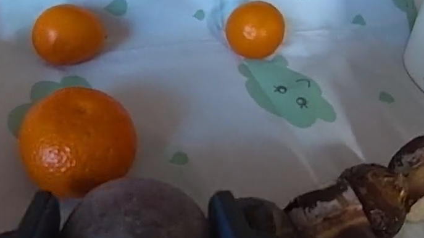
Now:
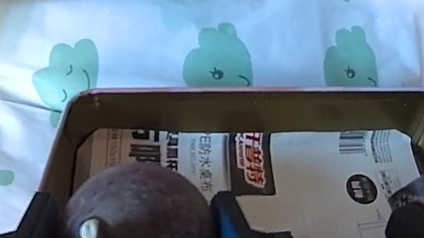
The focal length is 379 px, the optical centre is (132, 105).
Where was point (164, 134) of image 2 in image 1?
out of view
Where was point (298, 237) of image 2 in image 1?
out of view
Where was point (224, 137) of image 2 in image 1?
out of view
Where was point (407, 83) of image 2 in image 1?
out of view
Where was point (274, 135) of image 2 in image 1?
out of view
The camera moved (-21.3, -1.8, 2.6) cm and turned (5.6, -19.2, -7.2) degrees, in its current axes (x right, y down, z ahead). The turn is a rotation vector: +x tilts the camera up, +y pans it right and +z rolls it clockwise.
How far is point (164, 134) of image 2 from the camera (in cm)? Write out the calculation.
Same point in image 1: out of view, so can't triangulate
Estimated depth ~ 19.4 cm
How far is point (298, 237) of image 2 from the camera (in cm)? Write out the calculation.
Same point in image 1: out of view, so can't triangulate
Estimated depth ~ 15.3 cm
